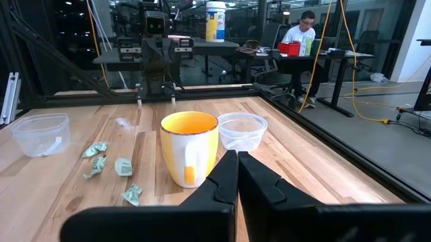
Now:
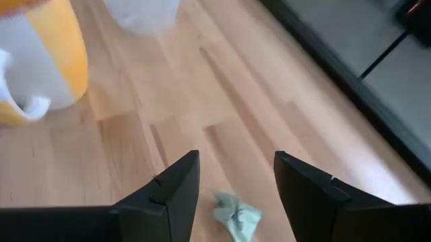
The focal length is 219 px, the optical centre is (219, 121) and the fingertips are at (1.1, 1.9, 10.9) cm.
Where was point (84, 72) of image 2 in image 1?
[213, 163]
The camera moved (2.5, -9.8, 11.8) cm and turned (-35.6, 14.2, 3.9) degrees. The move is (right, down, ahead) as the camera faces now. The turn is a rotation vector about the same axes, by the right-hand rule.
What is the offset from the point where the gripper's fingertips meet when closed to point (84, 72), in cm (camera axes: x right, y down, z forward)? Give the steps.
In image 1: (213, 163)
Lens distortion: small
Without the rotation = (213, 163) rotated by (35.6, -14.2, -3.9) degrees = (151, 21)
Disparity in x = 151 - 84 = 67 px
Pixels from centre = 151 - 219 = -68 px
Depth = (focal length · move right - pixels from centre · move ahead) / disparity = (219 · 2.5 - (-68) · 11.8) / 67 = (547.5 - (-802.4)) / 67 = 1349.9 / 67 = 20.1 cm
Right of the camera = (x - centre x) · depth / focal length = (84 - 219) · 20.1 / 219 = -12.4 cm
Down from the camera = (y - centre y) · depth / focal length = (72 - 121) · 20.1 / 219 = -4.5 cm
From the fingertips = (right, down, depth) - fingertips = (-12.4, -4.5, 20.1) - (1.1, 1.9, 10.9) = (-13.5, -6.4, 9.2) cm
Would closing now pinch that exact spot? no
